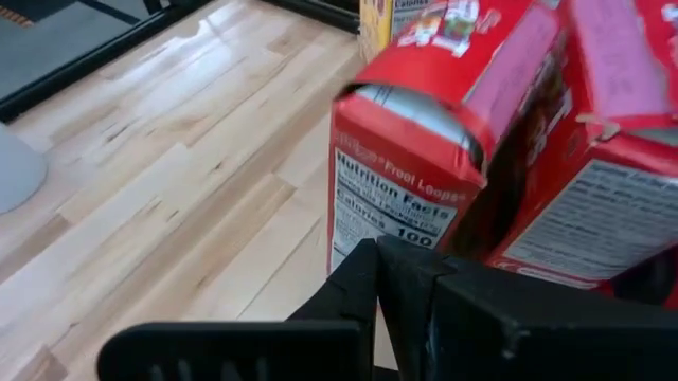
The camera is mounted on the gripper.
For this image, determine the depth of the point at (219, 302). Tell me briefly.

Roughly 13.7 inches from the viewpoint.

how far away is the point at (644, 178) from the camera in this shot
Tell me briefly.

Approximately 3.0 inches.

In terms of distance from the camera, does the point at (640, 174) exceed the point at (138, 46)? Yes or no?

no

